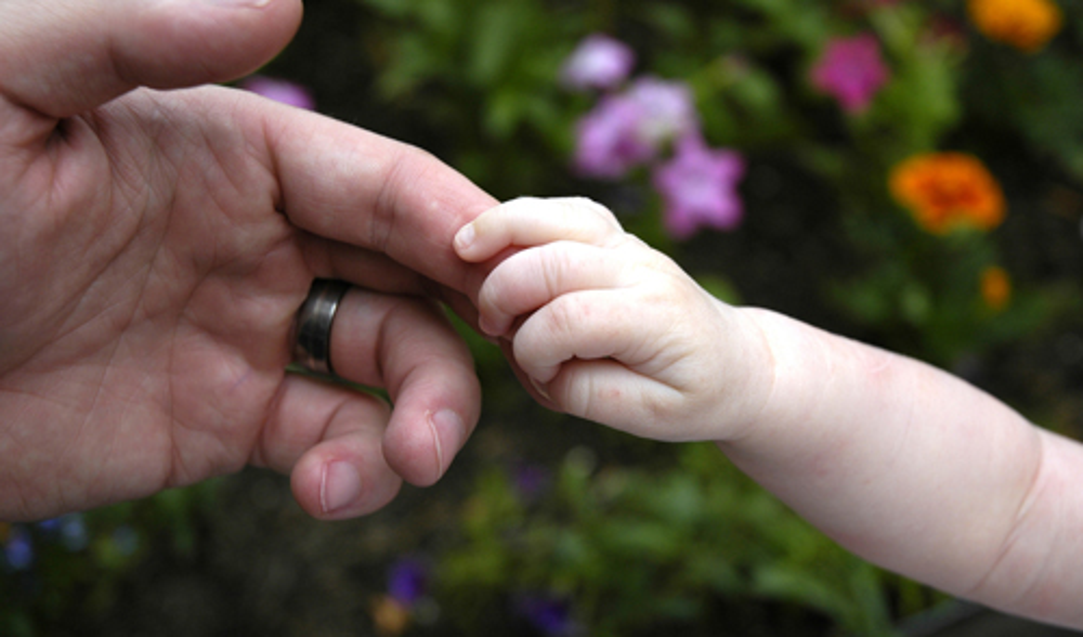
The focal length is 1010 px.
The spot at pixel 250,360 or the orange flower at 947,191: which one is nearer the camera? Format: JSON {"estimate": "spot at pixel 250,360"}
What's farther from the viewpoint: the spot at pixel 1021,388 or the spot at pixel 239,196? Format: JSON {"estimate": "spot at pixel 1021,388"}
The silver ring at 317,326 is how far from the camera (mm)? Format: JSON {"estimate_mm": 239}
